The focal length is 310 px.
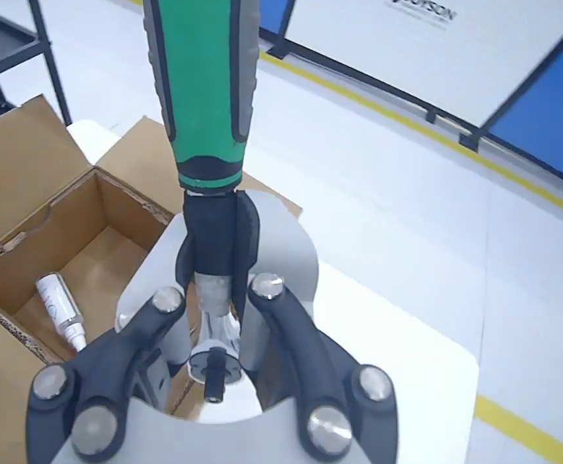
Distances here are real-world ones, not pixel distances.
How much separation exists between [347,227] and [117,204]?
123.2cm

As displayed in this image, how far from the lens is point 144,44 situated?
1909mm

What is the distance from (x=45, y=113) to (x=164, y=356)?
465mm

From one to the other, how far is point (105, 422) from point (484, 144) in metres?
2.70

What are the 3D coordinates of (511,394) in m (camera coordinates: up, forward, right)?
(-0.634, 1.380, 0.887)

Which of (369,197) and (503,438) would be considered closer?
(503,438)

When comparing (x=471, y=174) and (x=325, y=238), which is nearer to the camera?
(x=325, y=238)

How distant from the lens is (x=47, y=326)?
0.44 meters

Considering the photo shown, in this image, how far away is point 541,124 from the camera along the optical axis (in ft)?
6.76

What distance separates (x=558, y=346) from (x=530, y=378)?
0.868ft

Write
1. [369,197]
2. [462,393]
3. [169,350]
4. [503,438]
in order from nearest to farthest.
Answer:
[169,350] → [462,393] → [503,438] → [369,197]

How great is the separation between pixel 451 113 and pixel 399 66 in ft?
1.54

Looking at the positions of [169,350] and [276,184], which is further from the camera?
[276,184]

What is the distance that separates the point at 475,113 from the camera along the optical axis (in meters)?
2.17

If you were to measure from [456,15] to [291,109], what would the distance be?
107.8 centimetres

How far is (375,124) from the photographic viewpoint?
2.08 meters

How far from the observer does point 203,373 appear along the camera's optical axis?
0.13 metres

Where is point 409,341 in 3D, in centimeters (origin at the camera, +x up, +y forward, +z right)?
(-19.6, 61.6, 22.1)

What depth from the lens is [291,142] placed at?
5.842 feet

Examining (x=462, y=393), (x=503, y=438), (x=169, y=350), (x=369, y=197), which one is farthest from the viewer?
(x=369, y=197)

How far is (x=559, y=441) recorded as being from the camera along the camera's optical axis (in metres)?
1.35

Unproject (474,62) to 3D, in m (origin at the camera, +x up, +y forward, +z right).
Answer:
(1.008, 1.956, 1.171)

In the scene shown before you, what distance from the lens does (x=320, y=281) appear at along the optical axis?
0.62m
